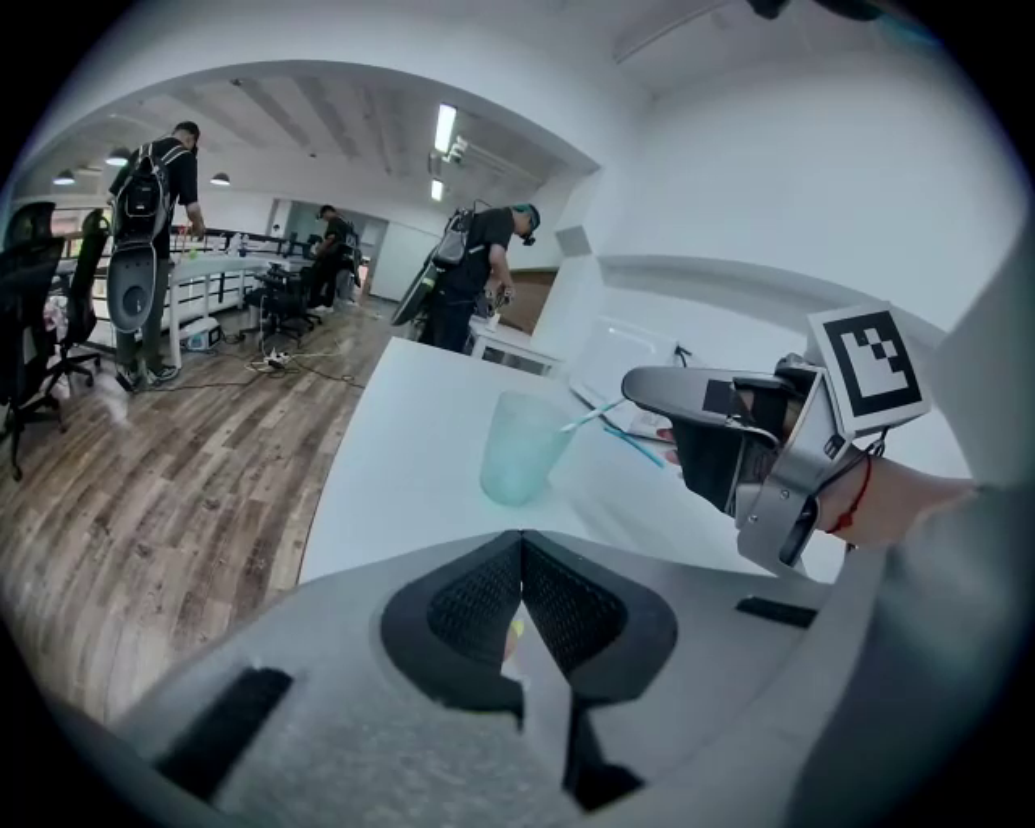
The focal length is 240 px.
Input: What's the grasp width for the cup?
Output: ~0.060 m
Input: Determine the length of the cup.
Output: ~0.110 m
